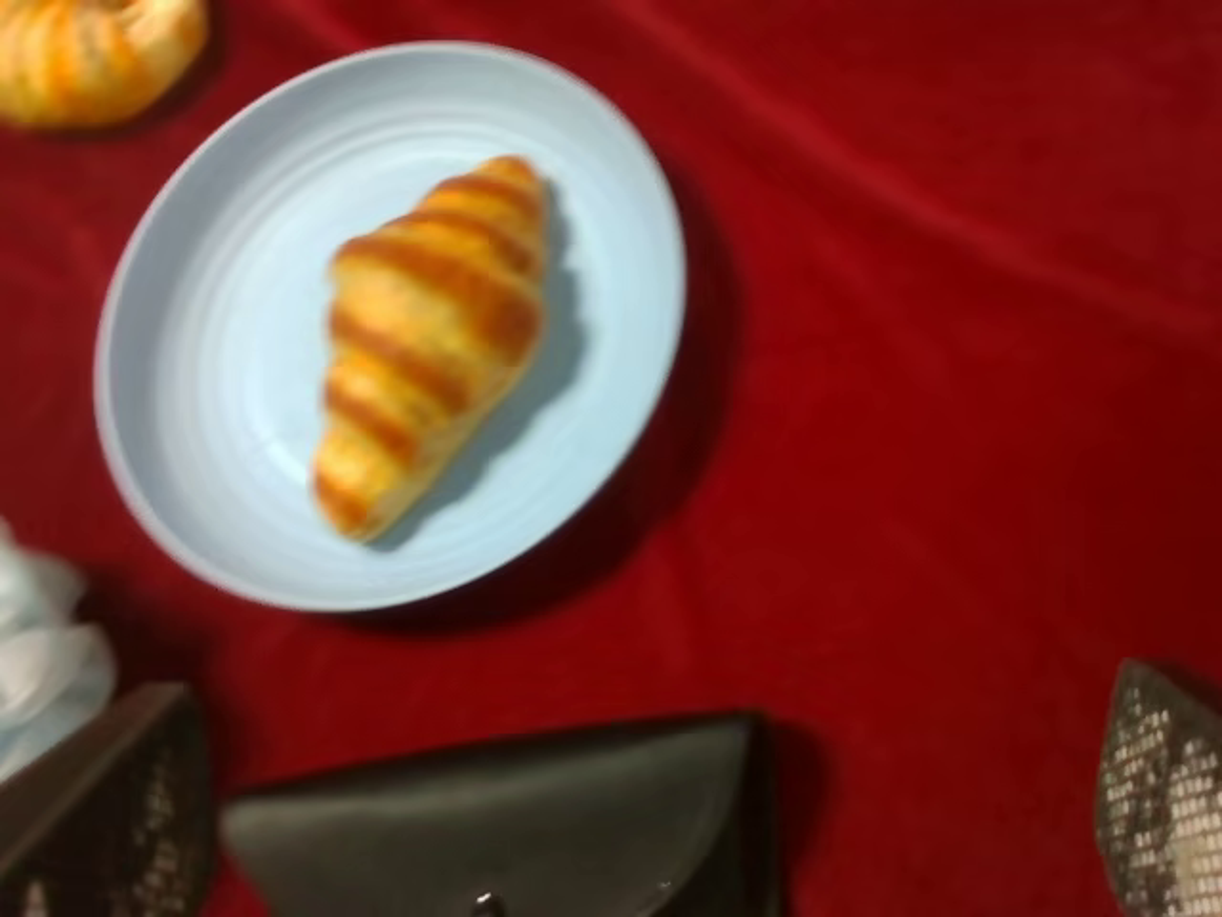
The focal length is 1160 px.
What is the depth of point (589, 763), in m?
0.36
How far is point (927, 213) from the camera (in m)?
0.43
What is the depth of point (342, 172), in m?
0.48
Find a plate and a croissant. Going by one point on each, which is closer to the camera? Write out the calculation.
Plate: at (210, 363), depth ≈ 46.5 cm
Croissant: at (434, 323), depth ≈ 40.0 cm
Compare the depths: 40.0 < 46.5
Closer to the camera: croissant
